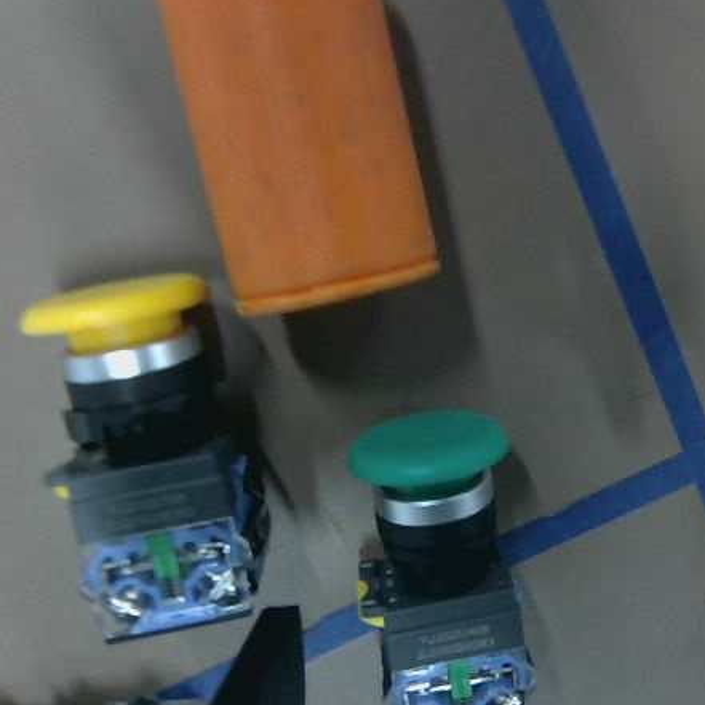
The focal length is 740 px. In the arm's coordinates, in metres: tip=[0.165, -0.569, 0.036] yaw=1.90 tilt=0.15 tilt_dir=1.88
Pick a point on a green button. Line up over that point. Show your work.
Green button: pixel (435, 518)
Going straight down, the gripper lands at: (504, 582)
Gap right in the picture ≈ -0.017 m
Gap up in the picture ≈ 0.018 m
Picture right, in the arm's axes = (cos(yaw), sin(yaw)) = (cos(1.90), sin(1.90)) = (-0.323, 0.946)
Picture up, in the arm's axes = (-sin(yaw), cos(yaw)) = (-0.946, -0.323)
Move = gap right × picture right + gap up × picture up = -0.017 × (-0.323, 0.946) + 0.018 × (-0.946, -0.323) = (-0.012, -0.022) m
New position = tip + move = (0.165, -0.569) + (-0.012, -0.022) = (0.153, -0.591) m
Length of the move = √((-0.012)² + (-0.022)²) = 0.025 m
Lined up before moving (within 0.02 m)? 0.025 ≥ 0.02, so no
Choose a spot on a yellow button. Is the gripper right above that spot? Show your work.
Yellow button: pixel (135, 430)
Going straight down, the gripper lands at: (504, 582)
Gap right in the picture ≈ -0.082 m
Gap up in the picture ≈ 0.043 m
Picture right, in the arm's axes = (cos(yaw), sin(yaw)) = (cos(1.90), sin(1.90)) = (-0.323, 0.946)
Picture up, in the arm's axes = (-sin(yaw), cos(yaw)) = (-0.946, -0.323)
Move = gap right × picture right + gap up × picture up = -0.082 × (-0.323, 0.946) + 0.043 × (-0.946, -0.323) = (-0.014, -0.091) m
New position = tip + move = (0.165, -0.569) + (-0.014, -0.091) = (0.151, -0.660) m
Length of the move = √((-0.014)² + (-0.091)²) = 0.092 m
Lined up (within 0.02 m)? 0.092 ≥ 0.02, so no
